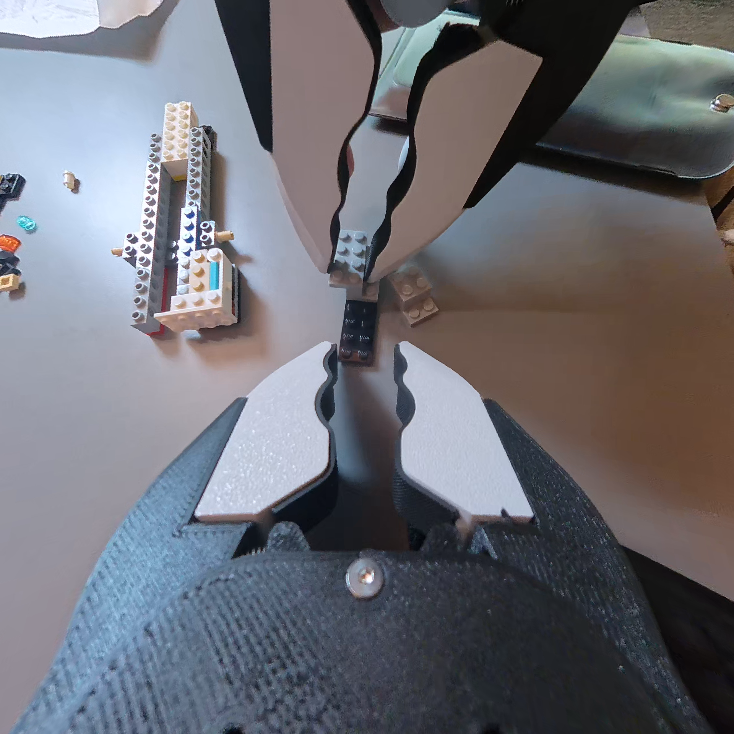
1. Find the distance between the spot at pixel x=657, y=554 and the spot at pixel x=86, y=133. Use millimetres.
391 mm
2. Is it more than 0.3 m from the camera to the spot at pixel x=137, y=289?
nope
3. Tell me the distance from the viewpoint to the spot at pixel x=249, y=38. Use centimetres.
7.6 cm
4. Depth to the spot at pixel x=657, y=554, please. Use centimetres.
12.0 cm
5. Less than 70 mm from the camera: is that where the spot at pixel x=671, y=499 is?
nope
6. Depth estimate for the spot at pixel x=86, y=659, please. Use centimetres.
4.4 cm
